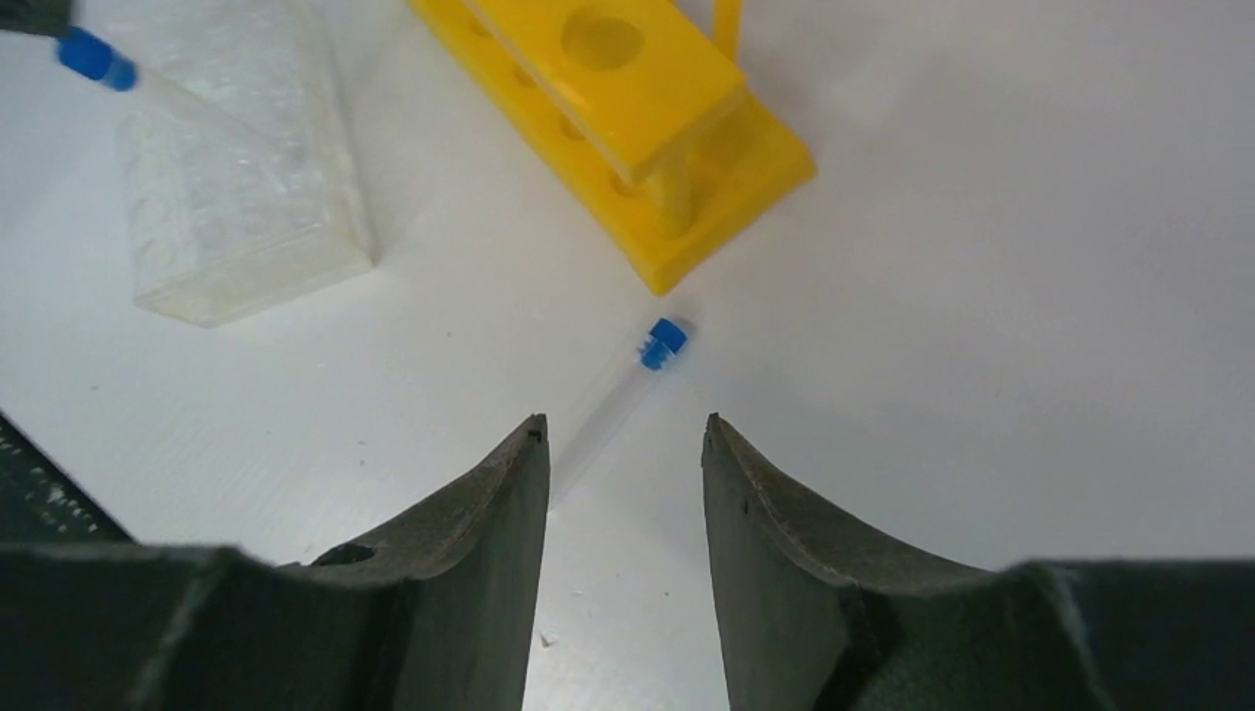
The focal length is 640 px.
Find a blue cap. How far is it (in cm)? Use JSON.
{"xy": [665, 344], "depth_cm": 22.8}
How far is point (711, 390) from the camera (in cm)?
23.2
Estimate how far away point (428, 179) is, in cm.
26.4
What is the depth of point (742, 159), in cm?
23.4
